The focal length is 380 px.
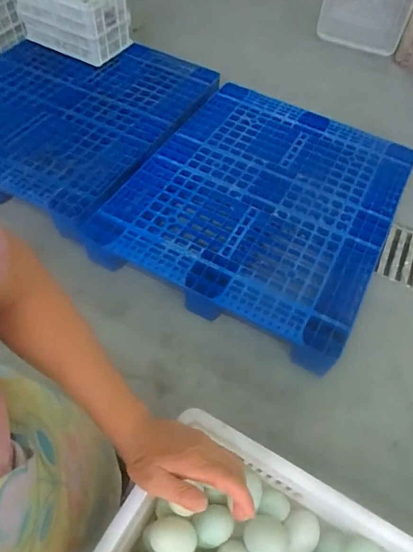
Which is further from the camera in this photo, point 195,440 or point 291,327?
point 291,327

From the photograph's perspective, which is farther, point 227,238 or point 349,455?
point 227,238

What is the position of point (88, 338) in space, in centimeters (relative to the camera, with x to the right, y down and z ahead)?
(-11.5, 6.2, 37.3)

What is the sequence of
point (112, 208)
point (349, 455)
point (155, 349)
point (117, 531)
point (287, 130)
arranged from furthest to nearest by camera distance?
point (287, 130), point (112, 208), point (155, 349), point (349, 455), point (117, 531)

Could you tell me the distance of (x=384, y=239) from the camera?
4.734 feet

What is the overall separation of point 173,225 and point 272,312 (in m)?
0.541

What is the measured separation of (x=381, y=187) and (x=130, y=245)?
1058mm

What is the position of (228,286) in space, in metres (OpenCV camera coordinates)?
(0.078, 0.037, 1.285)

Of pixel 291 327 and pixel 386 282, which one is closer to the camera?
pixel 291 327

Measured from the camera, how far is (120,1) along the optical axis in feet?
6.225

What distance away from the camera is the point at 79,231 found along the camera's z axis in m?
1.542

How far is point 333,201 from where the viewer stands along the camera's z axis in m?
1.565

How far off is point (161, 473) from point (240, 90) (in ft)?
6.553

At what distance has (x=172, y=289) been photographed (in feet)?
4.738

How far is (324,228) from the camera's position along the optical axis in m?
1.482

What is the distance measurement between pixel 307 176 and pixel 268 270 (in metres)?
0.561

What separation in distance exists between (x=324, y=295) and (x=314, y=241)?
26.1 centimetres

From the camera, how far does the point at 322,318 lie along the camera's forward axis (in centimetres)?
119.7

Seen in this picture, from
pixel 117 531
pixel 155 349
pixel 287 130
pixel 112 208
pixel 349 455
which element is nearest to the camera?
pixel 117 531

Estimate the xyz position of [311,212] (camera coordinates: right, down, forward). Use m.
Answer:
(0.423, -0.250, 1.527)

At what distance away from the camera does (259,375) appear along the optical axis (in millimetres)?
1294

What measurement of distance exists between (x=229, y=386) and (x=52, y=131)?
1333 mm

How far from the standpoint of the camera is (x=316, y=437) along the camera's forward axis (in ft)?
3.932
